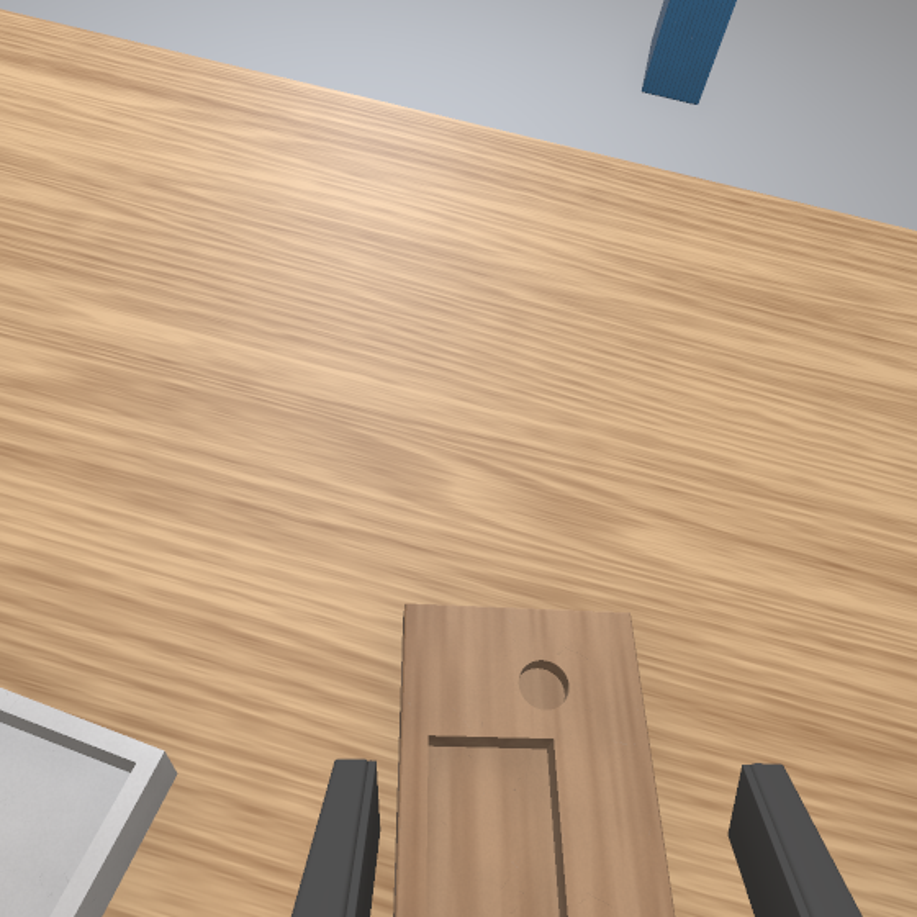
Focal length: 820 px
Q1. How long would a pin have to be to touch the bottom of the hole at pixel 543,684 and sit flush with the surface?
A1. 0.6 centimetres

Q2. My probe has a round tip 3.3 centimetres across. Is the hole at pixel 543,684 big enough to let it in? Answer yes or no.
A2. No

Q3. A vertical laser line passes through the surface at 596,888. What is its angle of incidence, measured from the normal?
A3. 0 degrees

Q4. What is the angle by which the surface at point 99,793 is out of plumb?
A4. 90 degrees

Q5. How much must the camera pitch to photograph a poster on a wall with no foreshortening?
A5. 53 degrees

